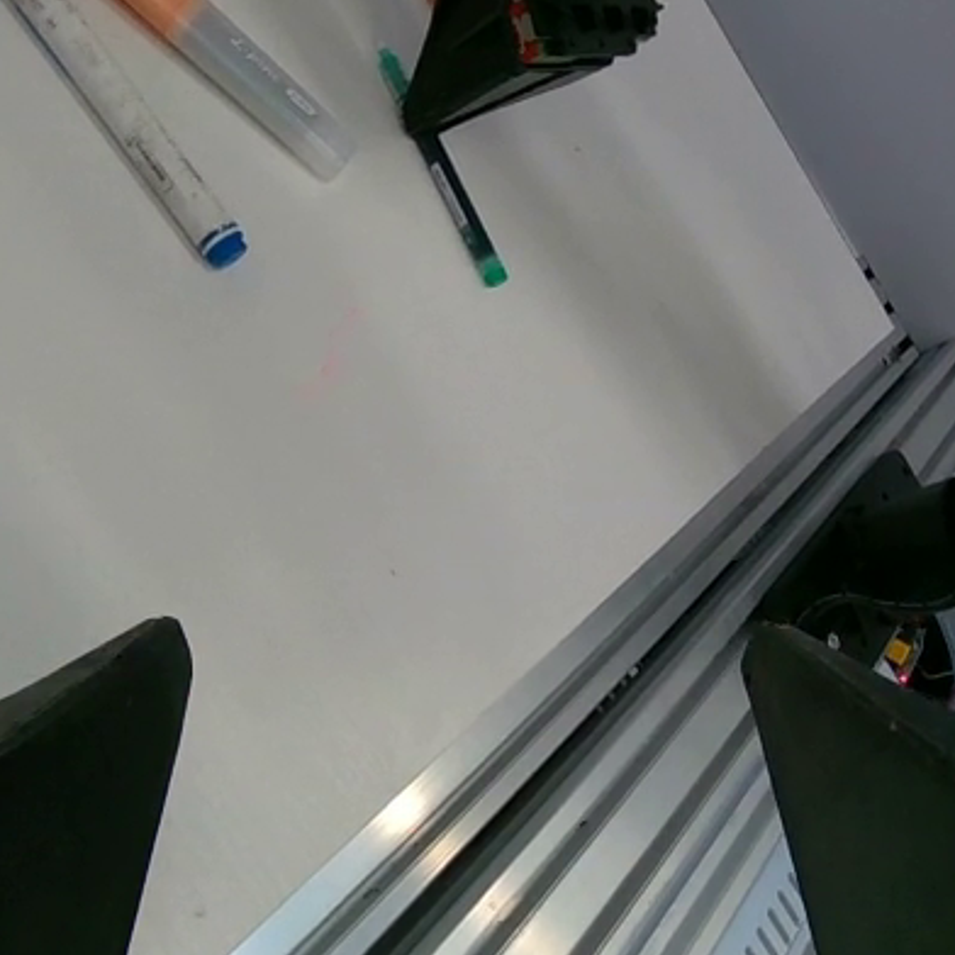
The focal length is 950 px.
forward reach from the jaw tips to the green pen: 31 cm
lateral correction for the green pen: Left
